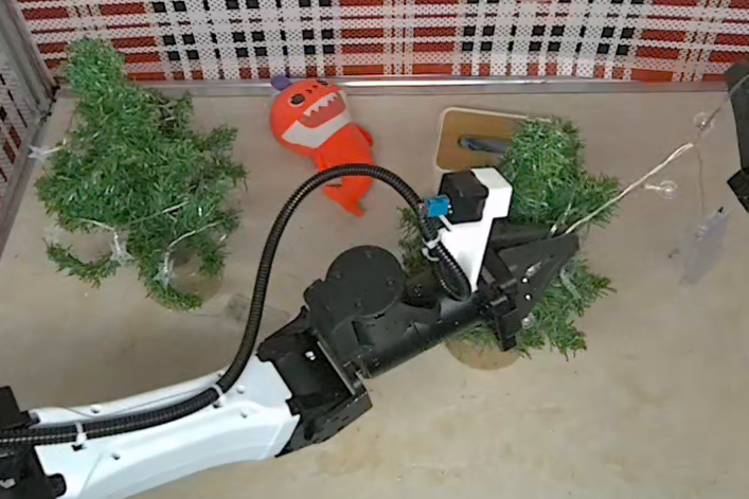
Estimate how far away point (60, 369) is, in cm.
93.9
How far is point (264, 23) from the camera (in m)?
1.206
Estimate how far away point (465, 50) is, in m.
1.270
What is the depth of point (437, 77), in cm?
130.0
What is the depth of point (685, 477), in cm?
85.0
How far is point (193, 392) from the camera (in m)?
0.526
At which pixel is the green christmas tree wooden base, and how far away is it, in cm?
(127, 142), 76.8 cm
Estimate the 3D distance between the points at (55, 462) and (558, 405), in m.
0.619
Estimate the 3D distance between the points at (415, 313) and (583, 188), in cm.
28.3
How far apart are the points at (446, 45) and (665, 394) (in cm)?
61.9
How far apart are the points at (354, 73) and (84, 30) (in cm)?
43.3
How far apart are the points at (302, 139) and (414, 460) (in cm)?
45.1
